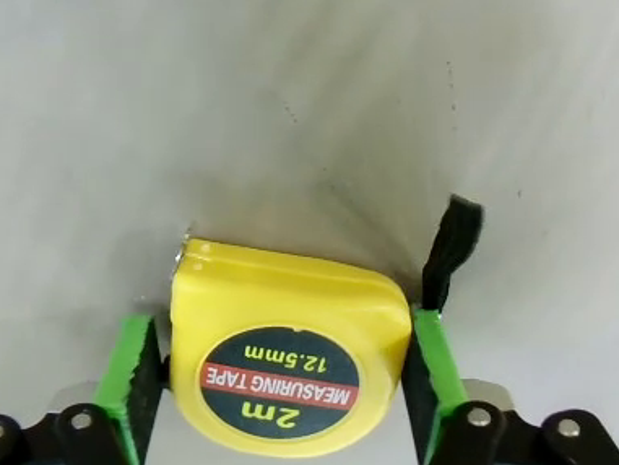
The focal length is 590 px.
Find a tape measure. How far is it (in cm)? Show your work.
Pixel: (288, 343)
Edge pixels: (172, 337), (398, 375)
Apparent size = √((398 - 172)² + (375 - 337)²) = 229 px
Physical size ≈ 5.4 cm
Distance from the camera = focal length × physical size / apparent size = 590 × 5.4 / 229 = 13.9 cm
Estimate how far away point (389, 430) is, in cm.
17.2
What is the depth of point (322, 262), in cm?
14.0
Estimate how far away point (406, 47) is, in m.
0.127
